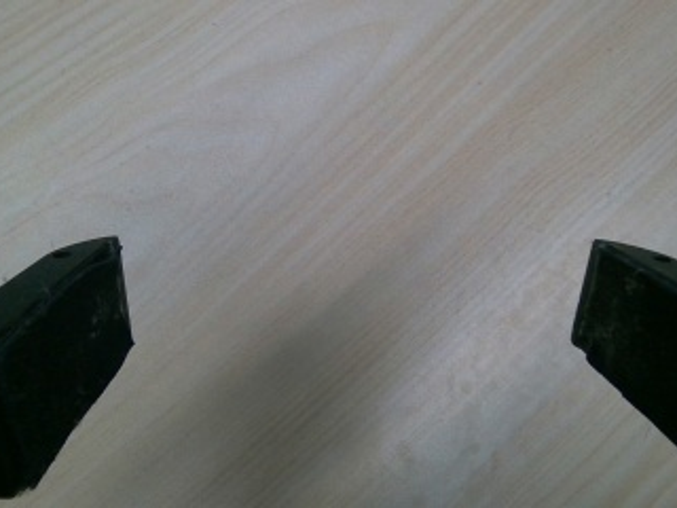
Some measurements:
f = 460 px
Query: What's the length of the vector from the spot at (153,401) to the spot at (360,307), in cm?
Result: 7.1 cm
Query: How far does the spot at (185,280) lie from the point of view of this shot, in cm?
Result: 14.6 cm
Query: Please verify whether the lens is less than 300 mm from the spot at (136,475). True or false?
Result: true
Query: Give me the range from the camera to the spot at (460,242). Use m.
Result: 0.160 m
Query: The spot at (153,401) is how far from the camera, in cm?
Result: 13.9 cm
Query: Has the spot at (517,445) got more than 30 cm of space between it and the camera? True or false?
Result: false
